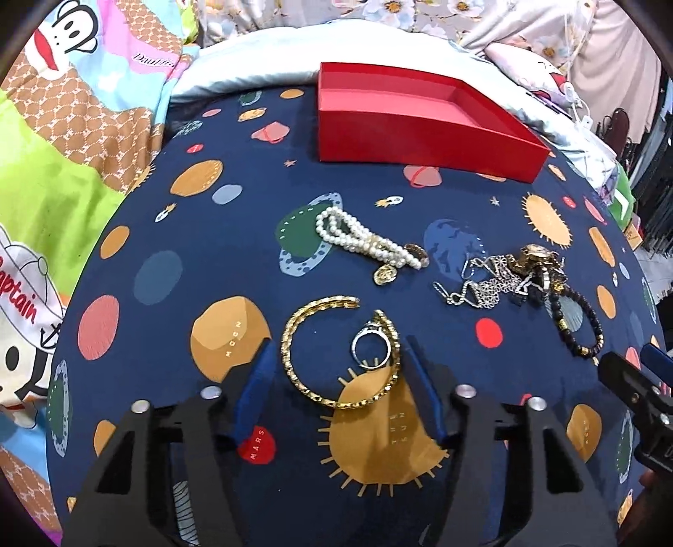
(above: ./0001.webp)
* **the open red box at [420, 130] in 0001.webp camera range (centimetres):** 18
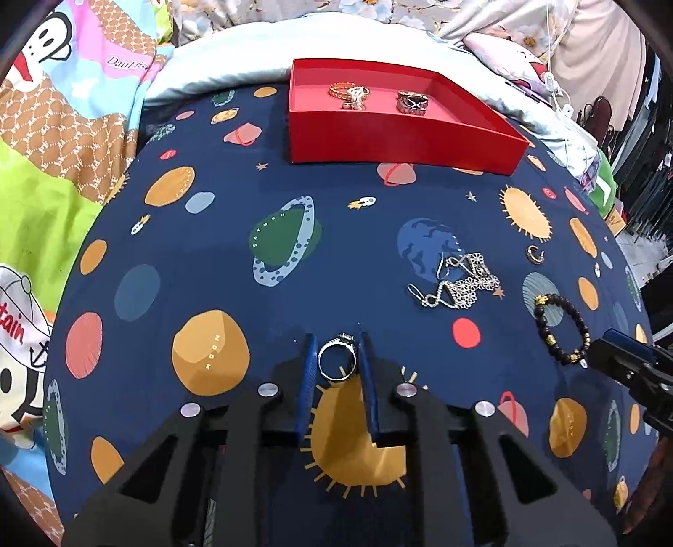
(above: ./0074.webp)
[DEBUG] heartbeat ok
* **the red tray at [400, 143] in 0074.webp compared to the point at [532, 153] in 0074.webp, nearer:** red tray at [400, 143] in 0074.webp
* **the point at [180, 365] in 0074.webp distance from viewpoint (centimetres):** 12
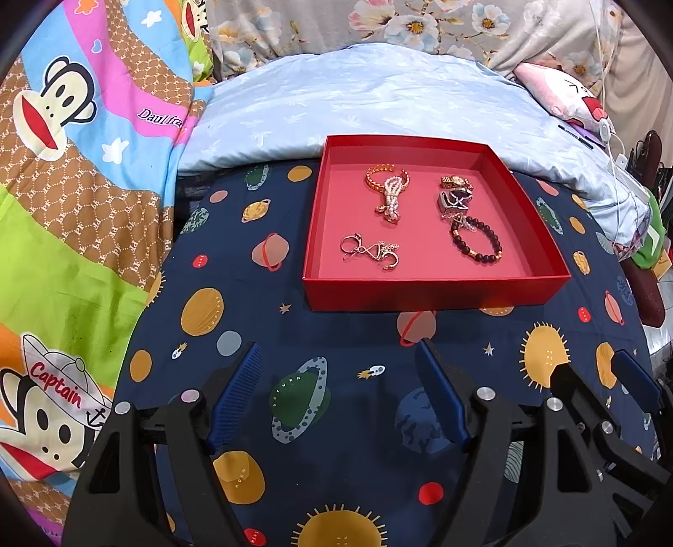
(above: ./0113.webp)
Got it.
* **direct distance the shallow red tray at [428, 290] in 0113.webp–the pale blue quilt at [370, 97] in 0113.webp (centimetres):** 46
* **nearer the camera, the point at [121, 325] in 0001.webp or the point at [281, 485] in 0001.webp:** point at [281, 485] in 0001.webp
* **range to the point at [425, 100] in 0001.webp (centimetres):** 33
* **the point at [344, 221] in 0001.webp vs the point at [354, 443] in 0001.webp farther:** point at [344, 221] in 0001.webp
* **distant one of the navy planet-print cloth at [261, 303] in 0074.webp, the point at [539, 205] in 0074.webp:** point at [539, 205] in 0074.webp
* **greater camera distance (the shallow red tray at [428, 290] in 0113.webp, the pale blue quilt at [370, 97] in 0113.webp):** pale blue quilt
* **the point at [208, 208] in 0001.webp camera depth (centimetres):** 18
